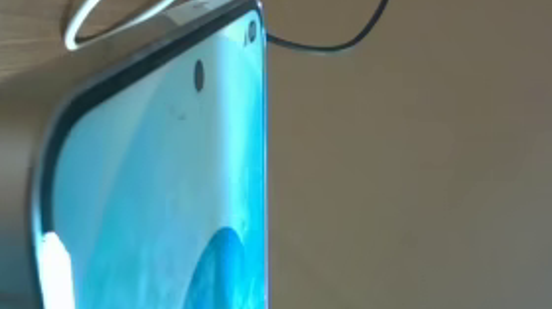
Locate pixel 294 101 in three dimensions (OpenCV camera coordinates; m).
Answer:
(0.020, -0.065, 0.827)

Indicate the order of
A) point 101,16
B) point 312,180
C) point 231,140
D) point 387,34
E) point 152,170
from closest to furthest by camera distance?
1. point 152,170
2. point 231,140
3. point 101,16
4. point 387,34
5. point 312,180

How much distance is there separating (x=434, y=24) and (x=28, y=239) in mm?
772

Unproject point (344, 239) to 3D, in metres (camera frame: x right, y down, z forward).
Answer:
(0.086, 0.113, 0.865)

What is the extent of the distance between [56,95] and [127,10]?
543 mm

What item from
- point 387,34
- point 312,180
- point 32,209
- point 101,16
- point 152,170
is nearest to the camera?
point 32,209

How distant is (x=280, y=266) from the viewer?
891 millimetres

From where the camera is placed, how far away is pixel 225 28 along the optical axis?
96 millimetres

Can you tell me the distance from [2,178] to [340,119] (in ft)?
2.58

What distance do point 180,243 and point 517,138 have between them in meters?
0.77

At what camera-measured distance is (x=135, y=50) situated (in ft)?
0.22

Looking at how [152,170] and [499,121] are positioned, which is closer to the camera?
[152,170]

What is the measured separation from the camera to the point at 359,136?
824 mm

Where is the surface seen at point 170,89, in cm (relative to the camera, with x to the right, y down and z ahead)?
(-1.2, -0.7, 7.2)

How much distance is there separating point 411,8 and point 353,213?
258 millimetres

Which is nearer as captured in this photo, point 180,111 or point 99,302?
point 99,302

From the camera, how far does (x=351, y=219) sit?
33.69 inches

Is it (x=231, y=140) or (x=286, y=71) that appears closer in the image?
(x=231, y=140)

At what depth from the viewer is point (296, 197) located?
0.86 m

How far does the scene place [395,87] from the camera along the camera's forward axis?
2.627 feet

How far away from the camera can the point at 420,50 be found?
0.79 meters

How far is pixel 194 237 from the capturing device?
0.277 feet

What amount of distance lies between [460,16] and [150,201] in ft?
2.46
